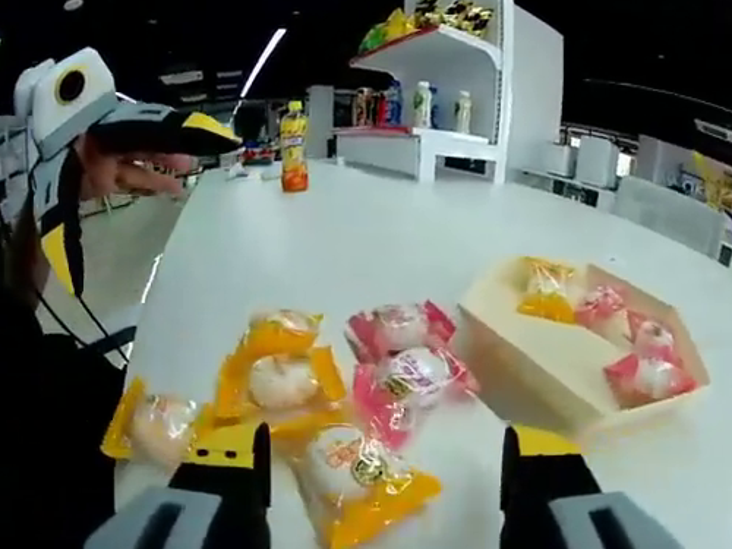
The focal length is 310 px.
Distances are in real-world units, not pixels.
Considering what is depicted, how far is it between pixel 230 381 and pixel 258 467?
75 mm

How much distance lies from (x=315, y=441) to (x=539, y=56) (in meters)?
3.498

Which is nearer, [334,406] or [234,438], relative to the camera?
[234,438]

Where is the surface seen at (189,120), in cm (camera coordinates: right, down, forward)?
(-12.9, -11.1, 17.7)

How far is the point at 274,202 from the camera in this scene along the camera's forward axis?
60.1 cm

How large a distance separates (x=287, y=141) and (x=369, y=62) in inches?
34.19

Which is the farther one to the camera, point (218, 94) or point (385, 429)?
point (218, 94)

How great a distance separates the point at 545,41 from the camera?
211.0 cm

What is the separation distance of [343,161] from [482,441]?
51.59 inches

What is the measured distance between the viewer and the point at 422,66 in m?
1.112

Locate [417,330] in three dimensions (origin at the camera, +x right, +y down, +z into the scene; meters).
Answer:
(0.031, 0.033, 0.181)

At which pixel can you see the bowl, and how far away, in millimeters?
(567,368), 167 millimeters

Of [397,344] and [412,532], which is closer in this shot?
[412,532]

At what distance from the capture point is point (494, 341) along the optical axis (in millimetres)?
162

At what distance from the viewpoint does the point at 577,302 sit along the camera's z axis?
0.219 m

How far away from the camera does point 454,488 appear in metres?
0.107

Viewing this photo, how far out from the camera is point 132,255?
2327mm

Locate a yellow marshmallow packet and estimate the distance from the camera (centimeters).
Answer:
[347, 476], 10.0 centimeters

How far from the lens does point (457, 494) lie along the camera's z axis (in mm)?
104
